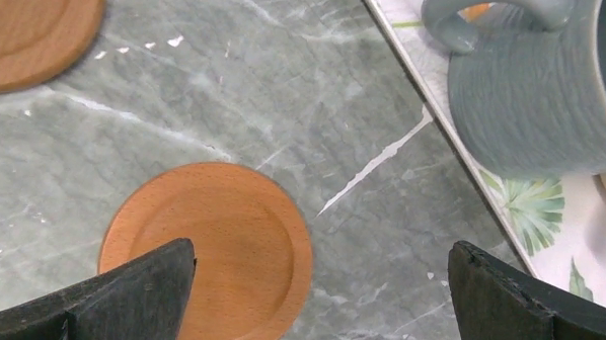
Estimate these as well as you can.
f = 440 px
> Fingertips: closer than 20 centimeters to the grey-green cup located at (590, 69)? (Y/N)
Y
